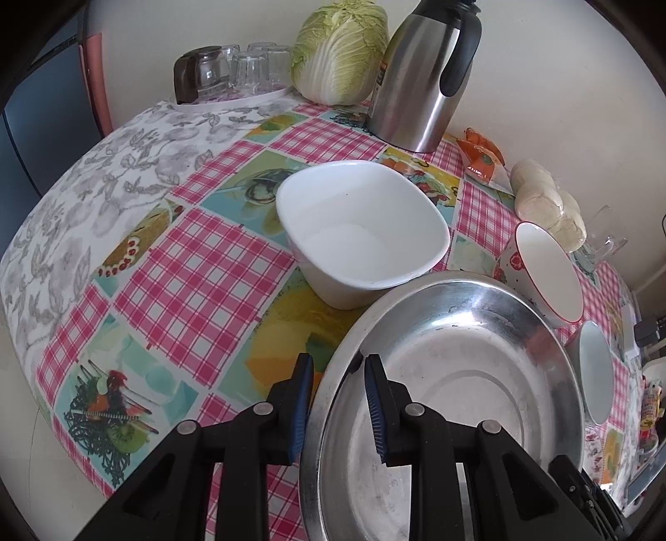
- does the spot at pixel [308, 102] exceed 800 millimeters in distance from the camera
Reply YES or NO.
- NO
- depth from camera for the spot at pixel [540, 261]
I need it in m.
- Approximately 0.219 meters
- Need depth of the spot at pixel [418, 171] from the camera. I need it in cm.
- Approximately 30.3 centimeters
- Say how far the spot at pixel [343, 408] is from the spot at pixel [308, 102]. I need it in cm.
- Approximately 47.1 centimeters
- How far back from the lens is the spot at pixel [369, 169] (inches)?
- Approximately 7.6 inches
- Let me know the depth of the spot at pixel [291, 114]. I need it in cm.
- Approximately 33.1 centimeters
